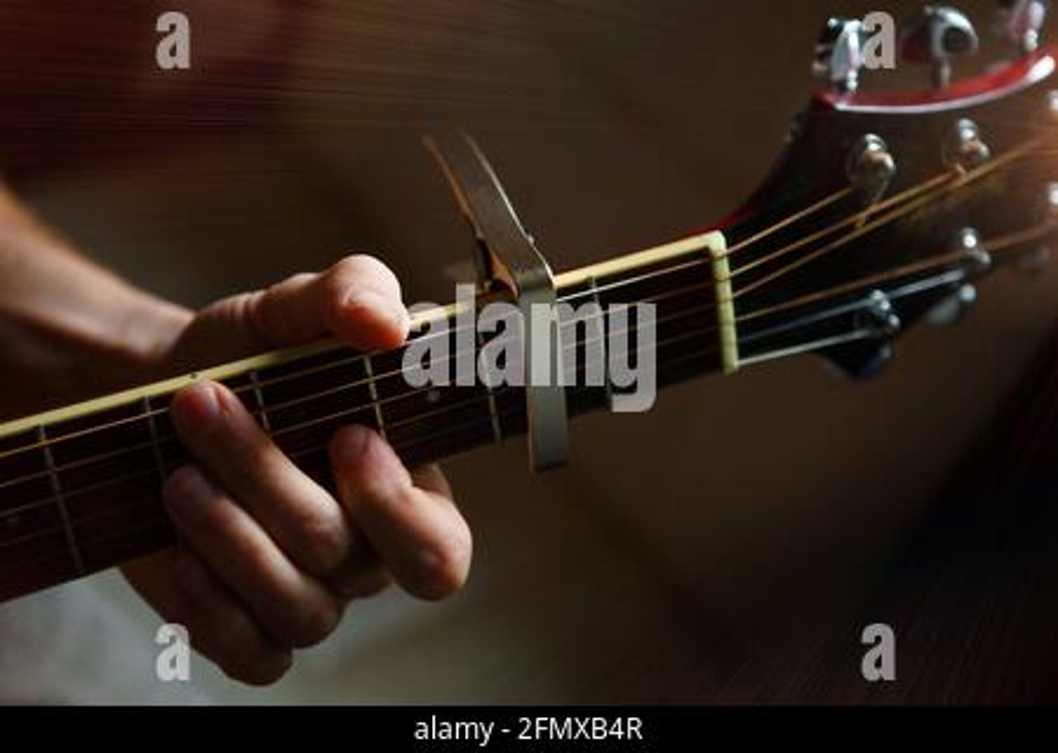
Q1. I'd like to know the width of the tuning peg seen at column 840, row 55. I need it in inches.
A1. 0.6 in

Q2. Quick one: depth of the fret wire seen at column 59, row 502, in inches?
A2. 18.9 in

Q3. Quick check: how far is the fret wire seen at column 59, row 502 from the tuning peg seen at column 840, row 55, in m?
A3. 0.278 m

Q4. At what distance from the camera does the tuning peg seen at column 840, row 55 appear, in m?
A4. 0.502 m

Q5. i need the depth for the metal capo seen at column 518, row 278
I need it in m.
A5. 0.472 m

